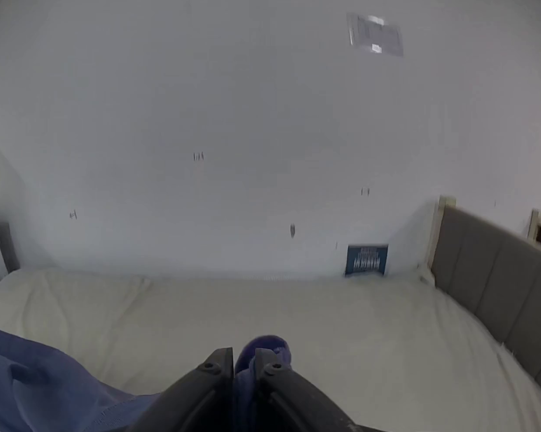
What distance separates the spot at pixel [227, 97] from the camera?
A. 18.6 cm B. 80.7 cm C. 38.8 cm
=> B
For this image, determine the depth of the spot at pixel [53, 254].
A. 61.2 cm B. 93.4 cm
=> B
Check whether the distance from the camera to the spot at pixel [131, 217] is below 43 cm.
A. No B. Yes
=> A
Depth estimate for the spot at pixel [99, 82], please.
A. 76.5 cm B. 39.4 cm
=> A
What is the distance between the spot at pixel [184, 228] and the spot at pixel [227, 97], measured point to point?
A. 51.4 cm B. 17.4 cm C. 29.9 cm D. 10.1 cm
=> A
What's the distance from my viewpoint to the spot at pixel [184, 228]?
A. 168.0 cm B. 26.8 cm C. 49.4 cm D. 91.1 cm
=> D
